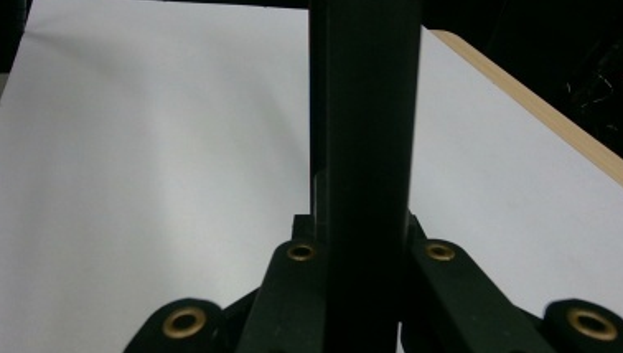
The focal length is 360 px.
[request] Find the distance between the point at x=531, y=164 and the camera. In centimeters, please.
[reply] 32.7 centimeters
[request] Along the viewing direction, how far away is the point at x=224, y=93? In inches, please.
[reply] 12.6 inches
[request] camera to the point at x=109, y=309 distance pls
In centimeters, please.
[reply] 17.5 centimeters
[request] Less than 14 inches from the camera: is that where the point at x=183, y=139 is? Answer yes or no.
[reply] yes
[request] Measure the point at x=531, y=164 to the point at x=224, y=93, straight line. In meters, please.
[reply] 0.289 meters
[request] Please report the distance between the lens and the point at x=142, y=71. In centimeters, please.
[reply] 32.1 centimeters
